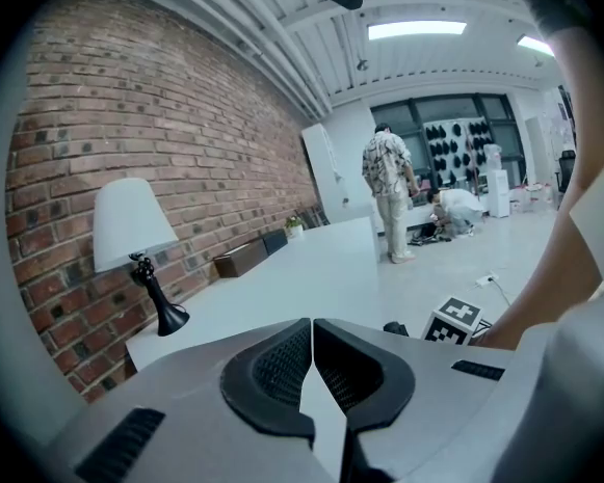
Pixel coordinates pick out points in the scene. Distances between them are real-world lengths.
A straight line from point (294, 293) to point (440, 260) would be 183 centimeters long.
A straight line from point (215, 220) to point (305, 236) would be 55 centimeters long.
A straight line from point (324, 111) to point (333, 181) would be 159 centimeters long.
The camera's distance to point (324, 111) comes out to 226 centimeters.
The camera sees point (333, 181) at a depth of 182 centimeters.
